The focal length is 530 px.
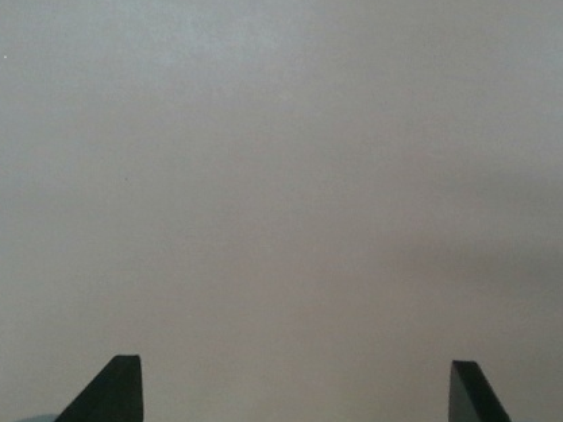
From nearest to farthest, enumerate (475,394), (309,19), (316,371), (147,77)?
(475,394), (309,19), (147,77), (316,371)

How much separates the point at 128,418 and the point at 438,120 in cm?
53.3

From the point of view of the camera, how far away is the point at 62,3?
643 mm

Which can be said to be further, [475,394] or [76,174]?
[76,174]

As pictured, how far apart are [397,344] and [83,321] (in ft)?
1.364

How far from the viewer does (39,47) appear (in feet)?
2.161

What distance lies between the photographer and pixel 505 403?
0.656 metres

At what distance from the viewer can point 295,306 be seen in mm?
675

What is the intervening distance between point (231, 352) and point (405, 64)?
42.7cm

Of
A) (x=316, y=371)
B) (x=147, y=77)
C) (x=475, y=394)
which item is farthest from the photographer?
(x=316, y=371)

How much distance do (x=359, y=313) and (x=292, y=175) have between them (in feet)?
0.639

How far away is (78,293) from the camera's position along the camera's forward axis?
2.351 feet

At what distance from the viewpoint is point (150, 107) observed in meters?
0.653

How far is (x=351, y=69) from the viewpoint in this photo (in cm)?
60.7

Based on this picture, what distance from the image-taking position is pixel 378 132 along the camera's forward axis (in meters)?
0.616

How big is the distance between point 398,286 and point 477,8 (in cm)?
34.4

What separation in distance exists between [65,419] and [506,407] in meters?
0.665

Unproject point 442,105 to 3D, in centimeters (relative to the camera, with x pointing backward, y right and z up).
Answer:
(-59.9, 19.0, 12.4)

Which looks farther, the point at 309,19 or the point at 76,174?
the point at 76,174

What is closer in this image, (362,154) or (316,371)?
(362,154)

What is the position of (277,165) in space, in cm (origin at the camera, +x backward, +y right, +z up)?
(-64.3, -0.4, 5.6)

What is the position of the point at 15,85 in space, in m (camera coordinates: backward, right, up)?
(-0.673, -0.328, 0.156)

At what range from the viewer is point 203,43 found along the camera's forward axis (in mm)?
628
